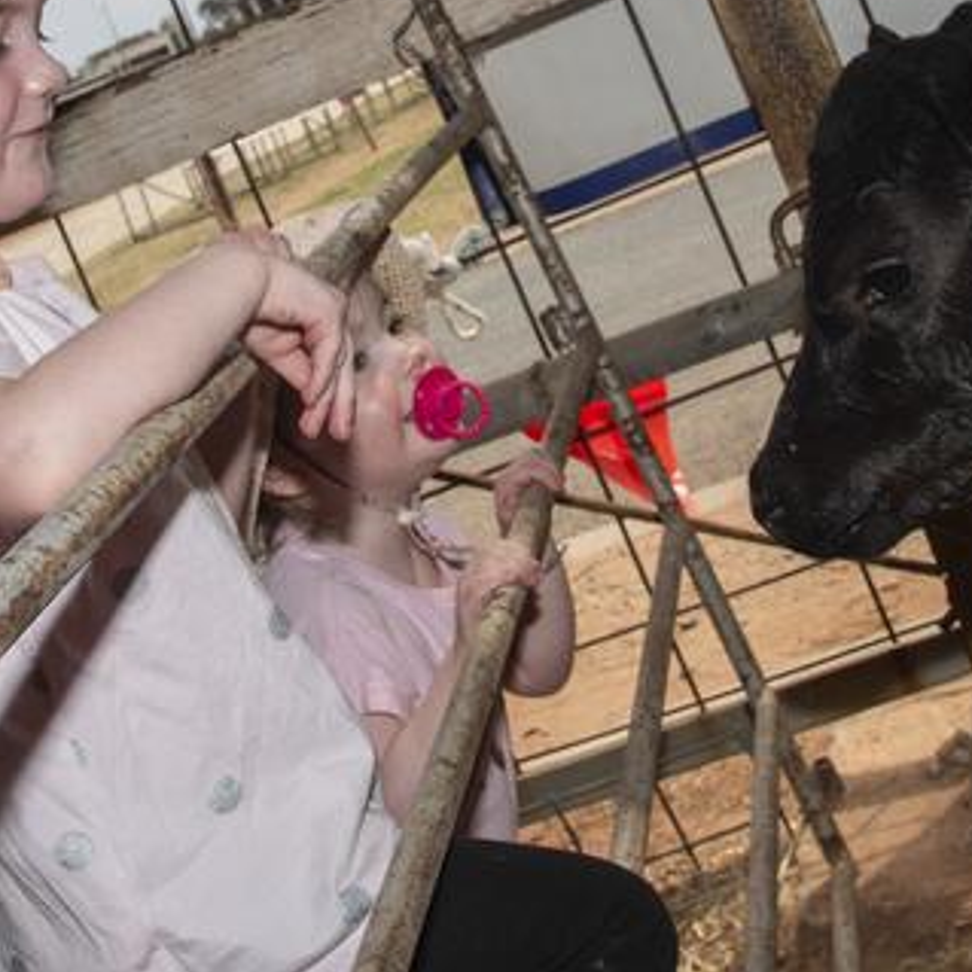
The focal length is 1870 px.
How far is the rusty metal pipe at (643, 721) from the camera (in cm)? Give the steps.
Opposite edges: (673, 528), (625, 864)
Real size ~ 37.0 cm
Size in pixels = sqrt((673 - 625)**2 + (864 - 528)**2) = 339 px
Depth = focal length * real size / size in pixels = 1870 * 37.0 / 339 = 204.1 cm
